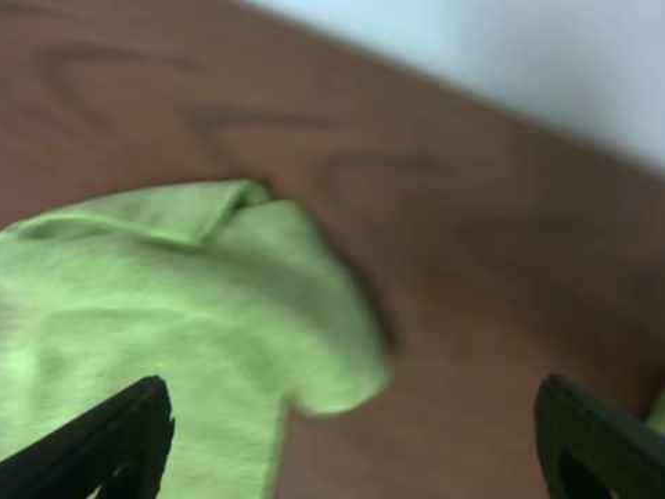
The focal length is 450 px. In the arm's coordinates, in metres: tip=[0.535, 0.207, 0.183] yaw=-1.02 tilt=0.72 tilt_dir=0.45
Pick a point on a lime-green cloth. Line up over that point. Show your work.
Lime-green cloth: at (89, 319)
Where the gripper would land: (320, 392)
Offset right in the picture ≈ -0.140 m
Offset up in the picture ≈ 0.040 m
Picture right, in the arm's axes = (cos(yaw), sin(yaw)) = (cos(-1.02), sin(-1.02)) = (0.523, -0.852)
Picture up, in the arm's axes = (-sin(yaw), cos(yaw)) = (0.852, 0.523)
Move = offset right × picture right + offset up × picture up = -0.140 × (0.523, -0.852) + 0.040 × (0.852, 0.523) = (-0.039, 0.140) m
New position = tip + move = (0.535, 0.207) + (-0.039, 0.140) = (0.496, 0.347) m
Distance to move = √((-0.039)² + 0.140²) = 0.145 m
Lined up already (within 0.02 m)? 0.145 ≥ 0.02, so no
